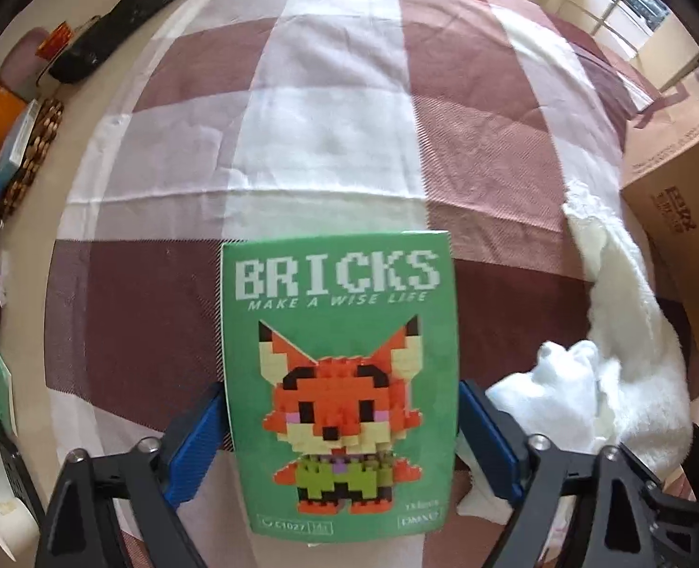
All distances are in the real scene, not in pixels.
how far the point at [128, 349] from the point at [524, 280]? Estimated: 21.9 centimeters.
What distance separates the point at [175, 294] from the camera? I'd say 13.3 centimeters.
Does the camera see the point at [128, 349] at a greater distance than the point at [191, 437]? yes
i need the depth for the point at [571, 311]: I'd estimate 12.9 centimeters.
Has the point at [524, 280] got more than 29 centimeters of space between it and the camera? no
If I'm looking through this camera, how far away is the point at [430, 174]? I'd say 13.9 centimeters.
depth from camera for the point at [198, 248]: Its depth is about 13.5 centimeters.
